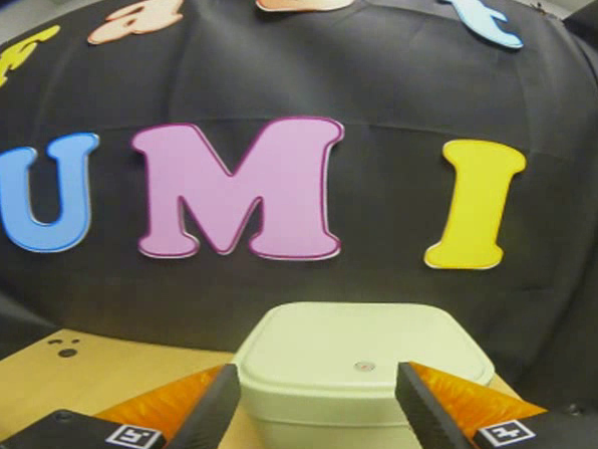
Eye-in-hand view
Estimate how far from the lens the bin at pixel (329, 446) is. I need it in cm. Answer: 20.5 cm
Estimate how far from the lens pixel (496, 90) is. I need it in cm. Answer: 46.0 cm
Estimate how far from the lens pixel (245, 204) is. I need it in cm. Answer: 53.5 cm
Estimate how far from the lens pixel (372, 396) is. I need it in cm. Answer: 18.2 cm
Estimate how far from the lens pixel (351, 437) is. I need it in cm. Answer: 19.6 cm
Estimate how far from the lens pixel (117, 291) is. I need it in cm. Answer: 61.9 cm
